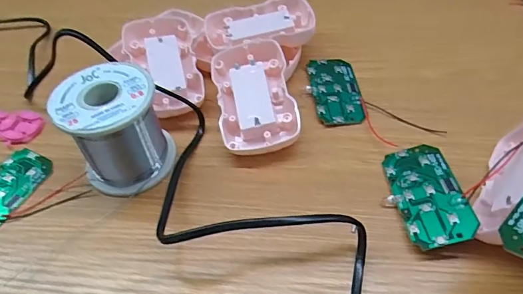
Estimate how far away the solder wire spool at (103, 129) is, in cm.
28.0
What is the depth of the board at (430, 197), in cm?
25.8
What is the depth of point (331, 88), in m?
0.33
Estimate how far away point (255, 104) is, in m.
0.30
